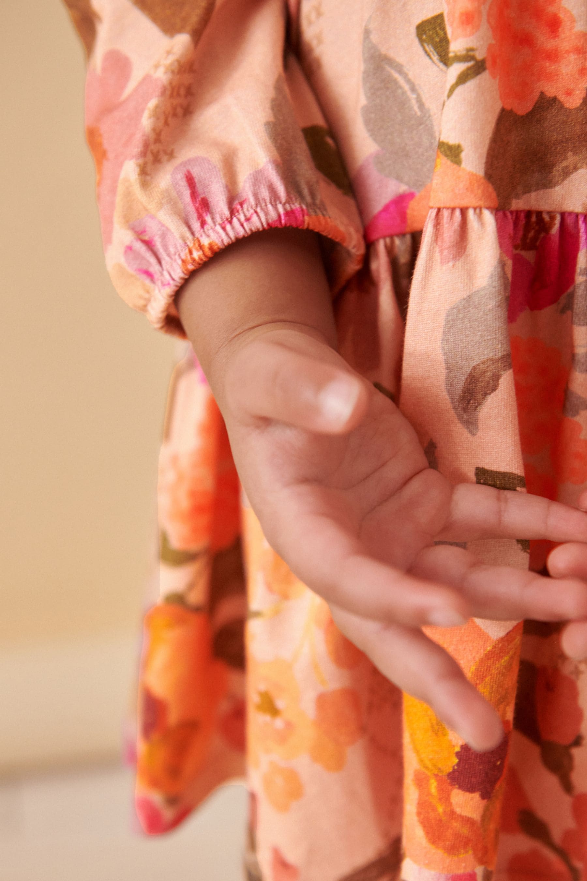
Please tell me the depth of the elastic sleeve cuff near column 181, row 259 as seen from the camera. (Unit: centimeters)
About 23.7 cm
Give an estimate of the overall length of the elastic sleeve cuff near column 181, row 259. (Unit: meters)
About 0.073 m
